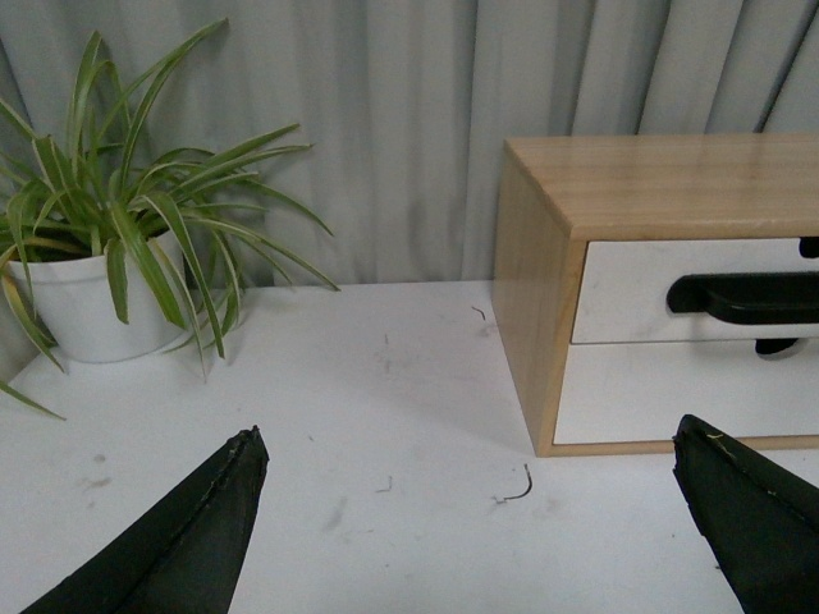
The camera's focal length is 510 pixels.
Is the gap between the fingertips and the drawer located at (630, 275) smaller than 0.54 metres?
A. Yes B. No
A.
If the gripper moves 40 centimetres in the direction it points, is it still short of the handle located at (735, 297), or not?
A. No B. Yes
A.
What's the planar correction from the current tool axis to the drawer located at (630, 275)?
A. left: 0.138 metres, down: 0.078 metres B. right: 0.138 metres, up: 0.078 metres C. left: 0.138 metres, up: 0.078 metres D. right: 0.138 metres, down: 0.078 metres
D.
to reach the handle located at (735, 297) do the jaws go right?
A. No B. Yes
B.
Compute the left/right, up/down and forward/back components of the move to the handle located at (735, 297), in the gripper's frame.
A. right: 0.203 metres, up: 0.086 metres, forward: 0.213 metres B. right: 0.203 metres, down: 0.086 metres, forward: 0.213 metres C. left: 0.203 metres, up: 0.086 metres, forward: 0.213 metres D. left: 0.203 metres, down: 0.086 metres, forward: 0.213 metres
B.
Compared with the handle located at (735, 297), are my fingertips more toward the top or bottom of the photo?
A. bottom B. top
A.
